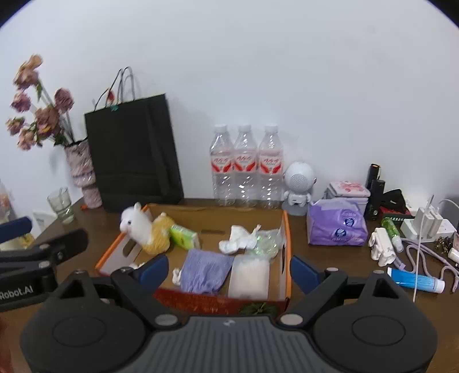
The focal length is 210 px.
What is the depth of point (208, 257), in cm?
38.7
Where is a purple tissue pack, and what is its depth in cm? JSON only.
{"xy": [337, 227], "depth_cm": 40.5}
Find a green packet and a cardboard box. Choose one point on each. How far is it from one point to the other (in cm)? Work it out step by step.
Green packet: at (183, 235), depth: about 42.3 cm
Cardboard box: at (284, 229), depth: about 39.9 cm
Gap in the image plane: about 19.8 cm
Depth gap = 42.3 - 39.9 = 2.4 cm
Distance = sqrt(gap in the image plane^2 + depth gap^2) = sqrt(19.8^2 + 2.4^2) = 19.9 cm
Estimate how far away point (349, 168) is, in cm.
51.6
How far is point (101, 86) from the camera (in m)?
0.510
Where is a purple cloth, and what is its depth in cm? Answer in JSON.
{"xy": [204, 271], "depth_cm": 34.7}
